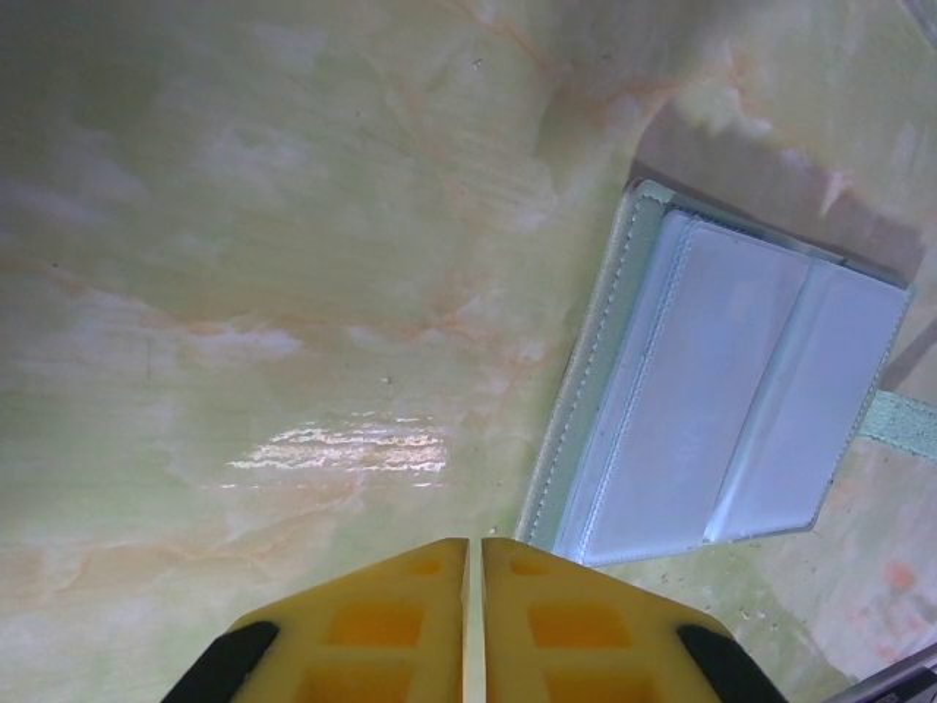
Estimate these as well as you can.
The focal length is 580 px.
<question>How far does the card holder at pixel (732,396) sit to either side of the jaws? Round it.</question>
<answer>Right: 7 cm.</answer>
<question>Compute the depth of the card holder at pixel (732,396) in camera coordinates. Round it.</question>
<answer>Approx. 17 cm.</answer>
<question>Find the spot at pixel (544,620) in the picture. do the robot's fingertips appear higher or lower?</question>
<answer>Higher.</answer>
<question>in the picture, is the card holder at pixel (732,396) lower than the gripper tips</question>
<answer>No.</answer>
